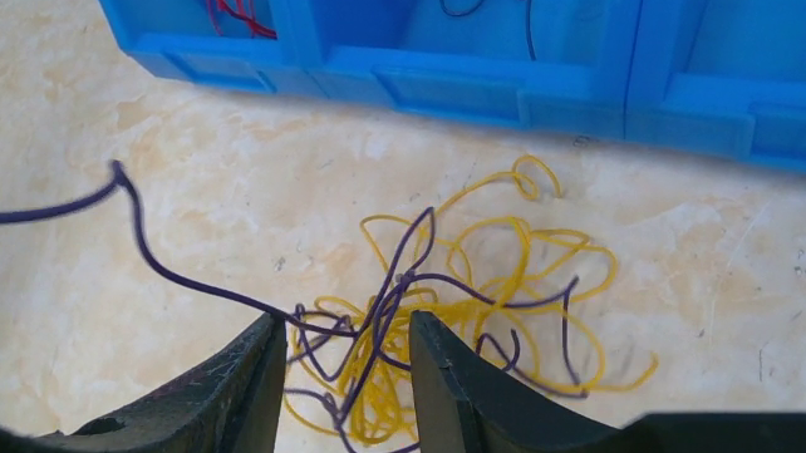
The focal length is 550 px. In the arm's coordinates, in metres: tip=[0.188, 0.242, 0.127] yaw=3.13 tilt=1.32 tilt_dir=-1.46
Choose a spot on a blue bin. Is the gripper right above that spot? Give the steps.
Blue bin: pixel (768, 25)
Spot straight below the gripper: (461, 387)
Error right in the picture: about 0.154 m
Error up in the picture: about 0.147 m
Picture right, in the arm's axes = (cos(yaw), sin(yaw)) = (cos(3.13), sin(3.13)) = (-1.000, 0.012)
Picture up, in the arm's axes = (-sin(yaw), cos(yaw)) = (-0.012, -1.000)
Move = error right * picture right + error up * picture up = 0.154 * (-1.000, 0.012) + 0.147 * (-0.012, -1.000) = (-0.156, -0.145) m
New position = tip + move = (0.188, 0.242) + (-0.156, -0.145) = (0.032, 0.097) m
Distance to move = sqrt((-0.156)^2 + (-0.145)^2) = 0.213 m
Lined up (within 0.02 m)? 0.213 >= 0.02, so no
